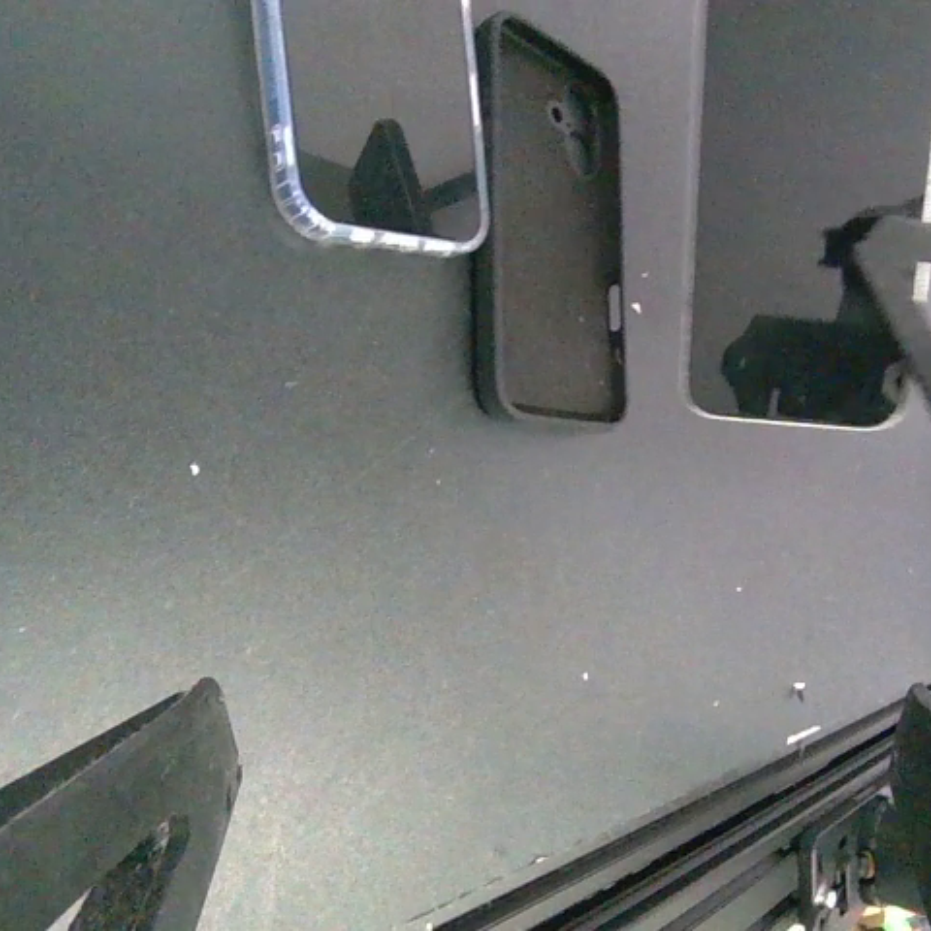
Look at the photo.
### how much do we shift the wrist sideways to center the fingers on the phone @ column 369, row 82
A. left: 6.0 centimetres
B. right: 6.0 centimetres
A

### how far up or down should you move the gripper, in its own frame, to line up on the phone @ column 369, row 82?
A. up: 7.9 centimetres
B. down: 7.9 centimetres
A

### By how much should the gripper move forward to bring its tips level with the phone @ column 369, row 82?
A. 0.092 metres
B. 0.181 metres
B

